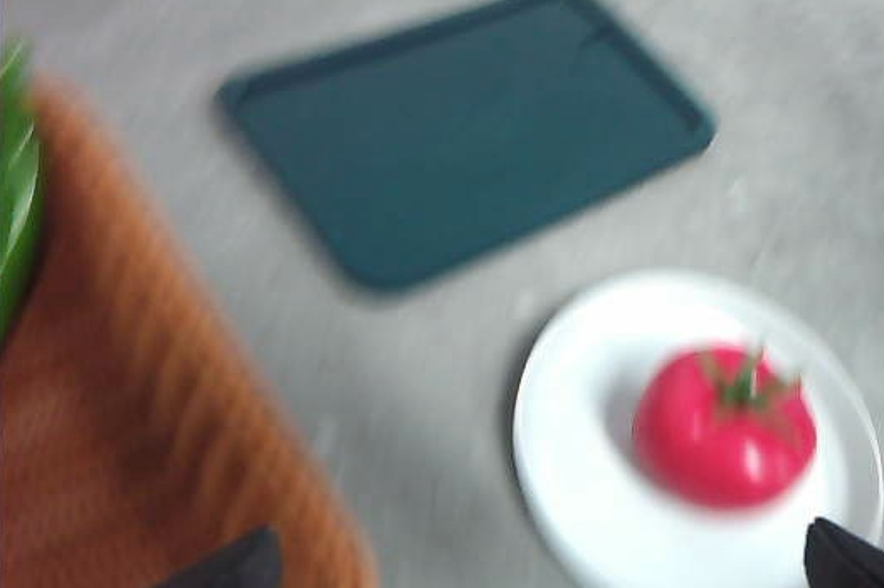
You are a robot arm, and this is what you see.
Suppose the right side of the image were blacked out. Would the tomato at [725, 434] be hidden? yes
If an object sitting exactly at the photo's centre swapped places with the tomato at [725, 434], which way would that object move, right or left? right
If I push the plate at [706, 578] from its left side, will it move toward the centre or away from the centre of the photo? away from the centre
